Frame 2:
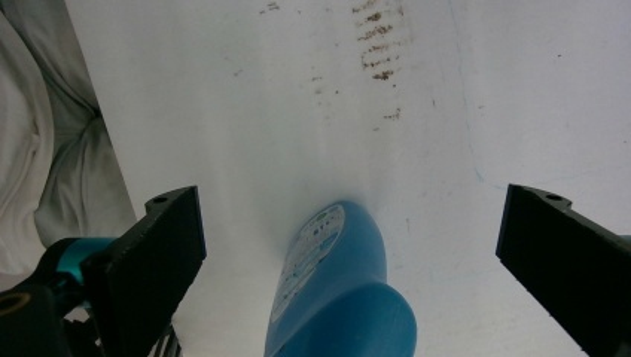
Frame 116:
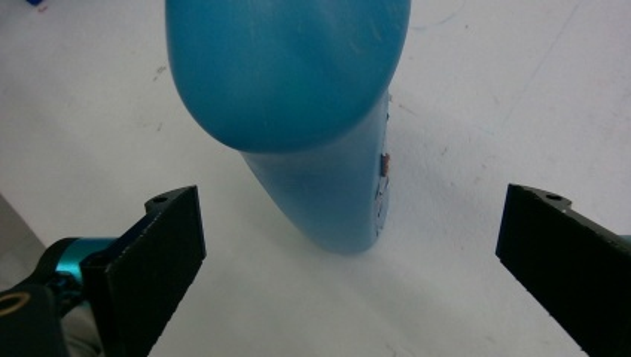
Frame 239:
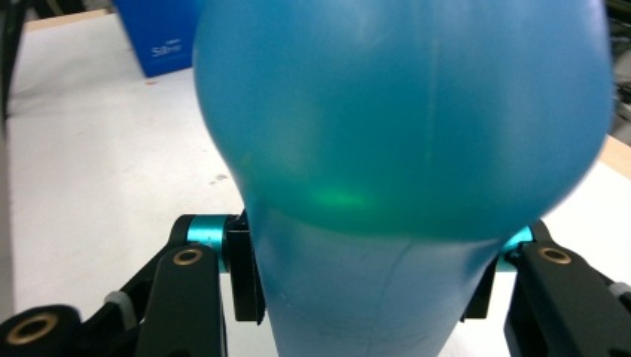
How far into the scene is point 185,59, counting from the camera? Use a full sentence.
The photo places point 185,59 at a depth of 15.9 in.
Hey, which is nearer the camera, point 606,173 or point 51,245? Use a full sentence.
Of point 606,173 and point 51,245, the lower depth value goes to point 51,245.
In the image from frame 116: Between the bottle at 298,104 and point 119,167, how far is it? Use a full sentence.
The segment joining point 119,167 and the bottle at 298,104 has a length of 9.8 in.
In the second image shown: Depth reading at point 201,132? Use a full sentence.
The estimated depth of point 201,132 from the camera is 10.0 in.
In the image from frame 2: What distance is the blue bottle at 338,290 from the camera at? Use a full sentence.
The z-distance from the camera to the blue bottle at 338,290 is 5.7 in.
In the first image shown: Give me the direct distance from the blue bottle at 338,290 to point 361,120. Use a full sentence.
The vector from the blue bottle at 338,290 to point 361,120 has a length of 6.4 in.
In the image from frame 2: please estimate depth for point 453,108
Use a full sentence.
The range from the camera to point 453,108 is 10.5 in.
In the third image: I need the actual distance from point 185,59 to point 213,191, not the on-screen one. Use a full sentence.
The segment joining point 185,59 and point 213,191 has a length of 8.3 in.
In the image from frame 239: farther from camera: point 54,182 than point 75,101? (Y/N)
N.
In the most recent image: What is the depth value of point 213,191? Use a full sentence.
The camera is separated from point 213,191 by 11.4 in.
